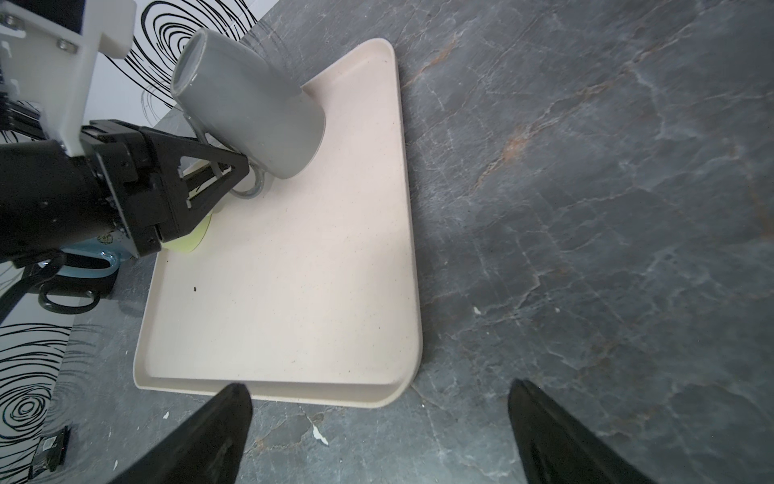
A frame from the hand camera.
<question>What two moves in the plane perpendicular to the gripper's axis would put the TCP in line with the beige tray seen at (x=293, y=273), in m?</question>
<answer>Left: 0.076 m; down: 0.040 m.</answer>
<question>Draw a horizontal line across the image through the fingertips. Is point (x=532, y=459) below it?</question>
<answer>Yes.</answer>
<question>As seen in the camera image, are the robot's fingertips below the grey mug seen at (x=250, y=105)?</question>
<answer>Yes.</answer>
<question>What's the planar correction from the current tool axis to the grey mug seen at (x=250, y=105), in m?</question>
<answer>Left: 0.104 m; up: 0.082 m.</answer>
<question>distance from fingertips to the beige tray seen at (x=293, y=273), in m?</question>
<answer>Around 0.160 m.</answer>
